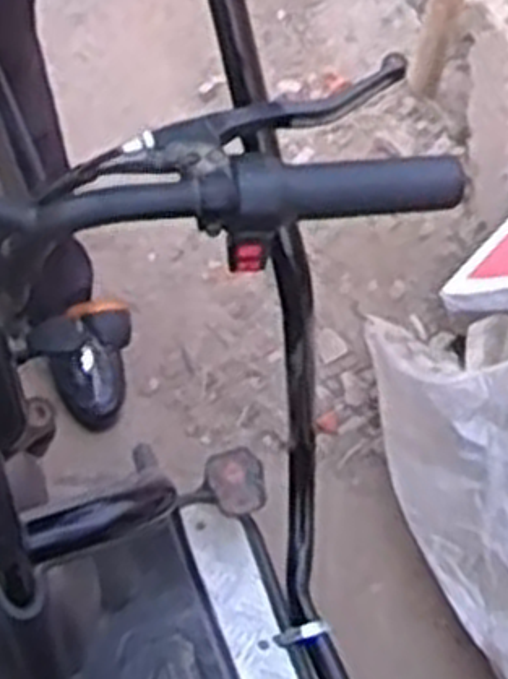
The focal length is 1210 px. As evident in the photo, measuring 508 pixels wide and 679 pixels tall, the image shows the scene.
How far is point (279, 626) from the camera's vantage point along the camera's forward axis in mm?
1394

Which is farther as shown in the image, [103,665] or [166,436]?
[166,436]

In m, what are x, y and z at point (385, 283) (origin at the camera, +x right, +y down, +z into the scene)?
(0.185, -0.077, 1.770)

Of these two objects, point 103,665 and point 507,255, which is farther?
point 507,255

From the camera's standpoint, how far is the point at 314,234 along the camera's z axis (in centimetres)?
181.2

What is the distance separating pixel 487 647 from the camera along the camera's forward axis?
147.2 centimetres

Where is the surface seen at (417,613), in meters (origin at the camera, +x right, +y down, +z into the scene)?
(0.213, 0.357, 1.575)

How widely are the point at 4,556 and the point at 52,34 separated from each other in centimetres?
119.6

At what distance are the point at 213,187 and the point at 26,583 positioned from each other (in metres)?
0.458

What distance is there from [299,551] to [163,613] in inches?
7.15

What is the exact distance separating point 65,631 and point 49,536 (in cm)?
15.3

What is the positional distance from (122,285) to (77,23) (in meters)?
0.481

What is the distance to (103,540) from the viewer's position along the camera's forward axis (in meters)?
1.062

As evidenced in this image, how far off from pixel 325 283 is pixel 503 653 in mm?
602

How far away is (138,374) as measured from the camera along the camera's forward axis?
5.742 feet

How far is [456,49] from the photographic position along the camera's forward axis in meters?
1.943

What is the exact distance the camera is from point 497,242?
5.489 ft

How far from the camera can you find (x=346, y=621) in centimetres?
162.3

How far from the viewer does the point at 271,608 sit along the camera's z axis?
1403mm

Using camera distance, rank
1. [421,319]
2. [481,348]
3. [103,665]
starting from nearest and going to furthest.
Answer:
1. [103,665]
2. [481,348]
3. [421,319]

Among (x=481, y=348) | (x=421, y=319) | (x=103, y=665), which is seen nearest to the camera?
(x=103, y=665)

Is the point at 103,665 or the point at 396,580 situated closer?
the point at 103,665

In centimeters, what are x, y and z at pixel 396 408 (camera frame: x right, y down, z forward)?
(18.4, 9.1, 159.5)
